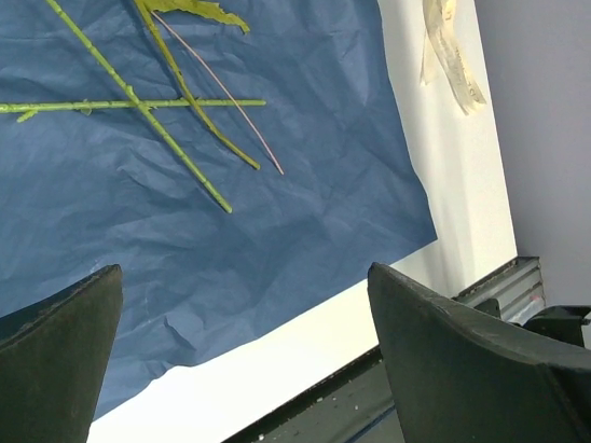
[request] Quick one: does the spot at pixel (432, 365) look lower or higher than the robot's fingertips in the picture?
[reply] In the picture, the spot at pixel (432, 365) appears lower than the robot's fingertips.
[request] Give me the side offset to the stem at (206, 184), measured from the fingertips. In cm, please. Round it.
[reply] Approximately 4 centimetres to the left.
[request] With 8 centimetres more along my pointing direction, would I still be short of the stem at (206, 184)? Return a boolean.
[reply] True
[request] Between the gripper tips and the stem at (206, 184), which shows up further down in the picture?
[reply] In the picture, the gripper tips appear further down.
